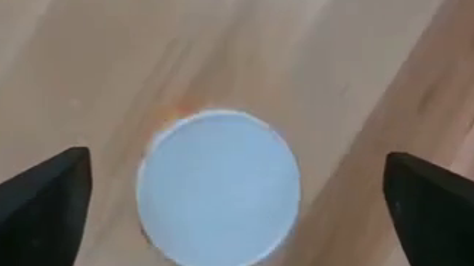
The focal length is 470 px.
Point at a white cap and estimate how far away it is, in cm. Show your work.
Pixel: (220, 169)
Opposite edges: (137, 191), (300, 191)
Span in the image = 300 − 137 = 163 px
Actual span ≈ 4.5 cm
Depth = focal length × actual span / span in the image = 470 × 4.5 / 163 = 13.0 cm
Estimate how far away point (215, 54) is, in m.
0.191
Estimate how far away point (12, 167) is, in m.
0.182
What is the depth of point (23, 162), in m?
0.182
